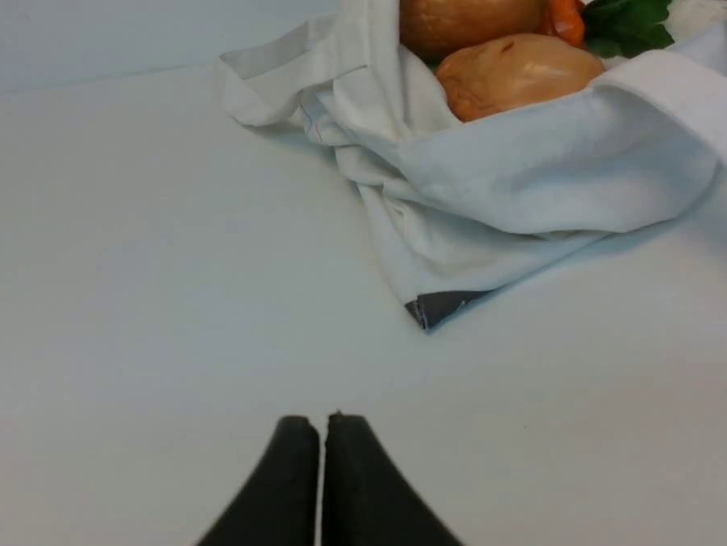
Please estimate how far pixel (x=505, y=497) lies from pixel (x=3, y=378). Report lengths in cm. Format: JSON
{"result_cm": 21}
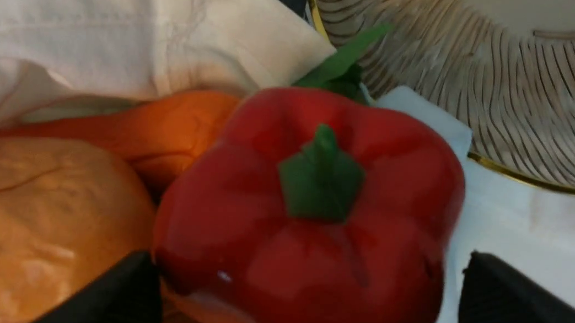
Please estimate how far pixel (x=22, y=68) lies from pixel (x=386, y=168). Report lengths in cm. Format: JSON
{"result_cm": 11}
